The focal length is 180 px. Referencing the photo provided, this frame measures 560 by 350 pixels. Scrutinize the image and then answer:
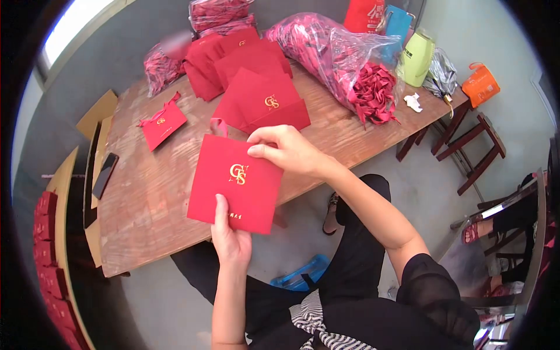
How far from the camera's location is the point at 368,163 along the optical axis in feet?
3.35

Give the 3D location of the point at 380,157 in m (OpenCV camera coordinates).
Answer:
(0.584, -0.128, 1.021)

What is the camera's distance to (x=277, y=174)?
0.967 ft

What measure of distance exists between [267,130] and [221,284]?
26.1 centimetres

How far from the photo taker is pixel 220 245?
0.788 feet

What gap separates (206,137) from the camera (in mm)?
265

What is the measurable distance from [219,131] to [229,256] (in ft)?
0.65

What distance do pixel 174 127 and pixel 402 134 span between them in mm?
643

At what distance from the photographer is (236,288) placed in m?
0.25

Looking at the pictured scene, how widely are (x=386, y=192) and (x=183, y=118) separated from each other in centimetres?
60.8

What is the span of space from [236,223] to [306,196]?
594 millimetres

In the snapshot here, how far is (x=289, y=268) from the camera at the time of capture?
767mm

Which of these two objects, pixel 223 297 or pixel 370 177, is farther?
pixel 370 177

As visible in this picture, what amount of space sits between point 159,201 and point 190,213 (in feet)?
0.56

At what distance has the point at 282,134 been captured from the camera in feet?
0.81

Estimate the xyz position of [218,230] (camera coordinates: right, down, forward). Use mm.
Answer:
(-102, 78, 243)

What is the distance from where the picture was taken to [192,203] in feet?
0.83

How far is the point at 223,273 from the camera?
0.805 ft

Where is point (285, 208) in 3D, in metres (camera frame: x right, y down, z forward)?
(-0.009, 0.144, 0.840)
